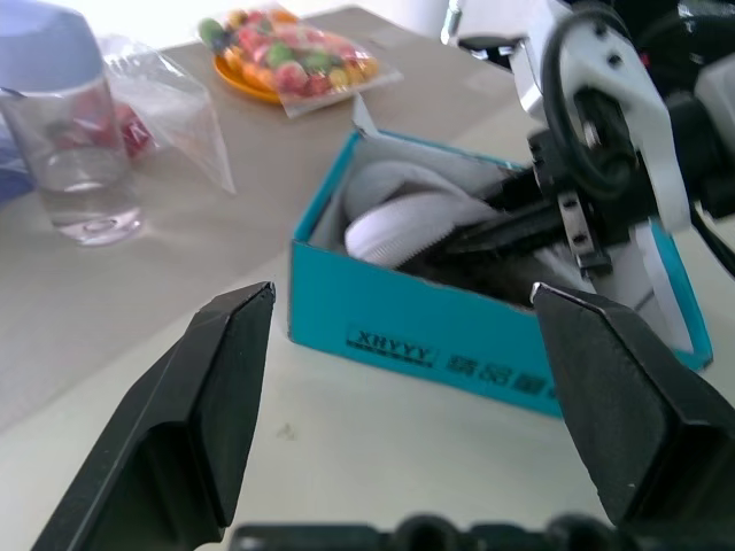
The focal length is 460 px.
Estimate the real-world distance between the point at (x=688, y=109) and the point at (x=627, y=349). Roughly is fine.
Answer:
about 16 cm
The point at (x=688, y=109): more than 40 cm from the lens or not?
Answer:
no
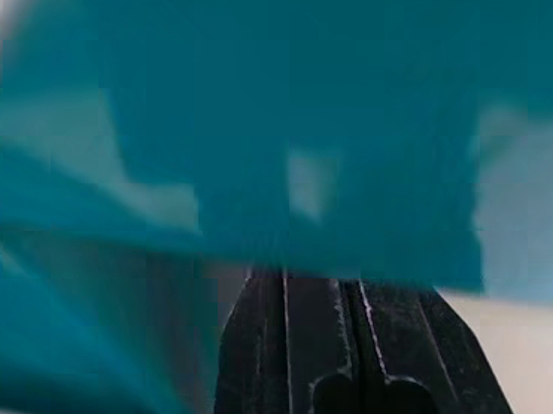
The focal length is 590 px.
The point at (x=322, y=410): more than 3 cm from the lens or not?
Answer:
yes
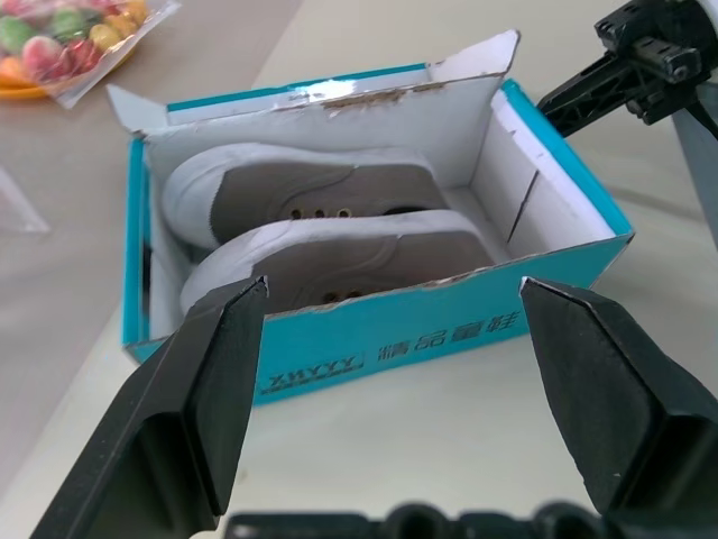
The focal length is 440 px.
The point at (x=200, y=279): more than 10 cm from the lens or not?
Answer:
yes
